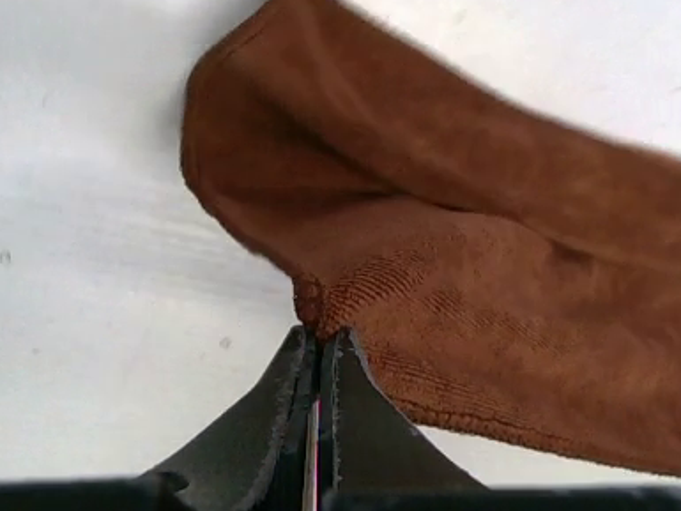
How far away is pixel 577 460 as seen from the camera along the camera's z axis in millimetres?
383

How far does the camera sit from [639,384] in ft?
1.186

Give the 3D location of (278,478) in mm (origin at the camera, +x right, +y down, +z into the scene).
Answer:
(-7, 24, 76)

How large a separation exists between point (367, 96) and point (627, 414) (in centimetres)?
22.3

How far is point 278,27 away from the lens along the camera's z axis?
0.261 meters

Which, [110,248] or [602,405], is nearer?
[110,248]

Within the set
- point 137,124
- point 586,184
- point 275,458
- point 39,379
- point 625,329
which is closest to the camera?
point 275,458

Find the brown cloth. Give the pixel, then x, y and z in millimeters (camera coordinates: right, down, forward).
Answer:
[566, 267], at (110, 6, 331)

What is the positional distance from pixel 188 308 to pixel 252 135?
79 millimetres

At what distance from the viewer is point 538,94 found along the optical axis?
0.310 m

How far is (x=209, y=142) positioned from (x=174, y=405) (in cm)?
11.7

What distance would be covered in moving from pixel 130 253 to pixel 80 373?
0.180ft

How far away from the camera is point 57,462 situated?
0.297 m

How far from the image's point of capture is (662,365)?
36.6 centimetres

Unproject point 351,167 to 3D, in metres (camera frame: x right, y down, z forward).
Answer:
(0.004, -0.037, 0.284)

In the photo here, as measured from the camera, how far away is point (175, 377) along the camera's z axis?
0.301 metres

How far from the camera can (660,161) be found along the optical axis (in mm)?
339

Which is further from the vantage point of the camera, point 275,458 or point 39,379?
point 39,379
